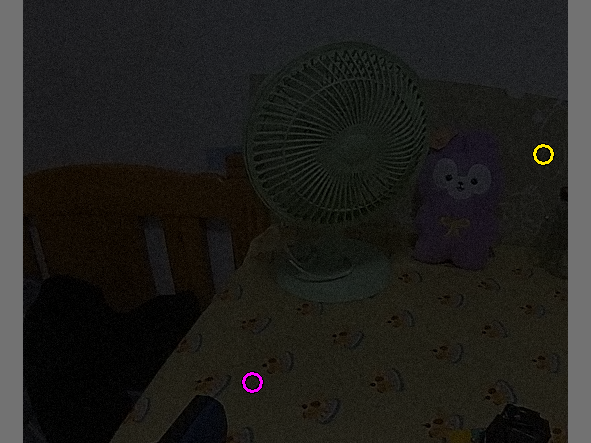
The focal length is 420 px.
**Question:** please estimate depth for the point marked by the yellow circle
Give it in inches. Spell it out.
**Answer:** twenty-four inches

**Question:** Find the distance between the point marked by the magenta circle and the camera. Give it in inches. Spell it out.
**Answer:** sixteen inches

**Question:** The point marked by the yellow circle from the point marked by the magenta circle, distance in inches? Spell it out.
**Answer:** twenty-three inches

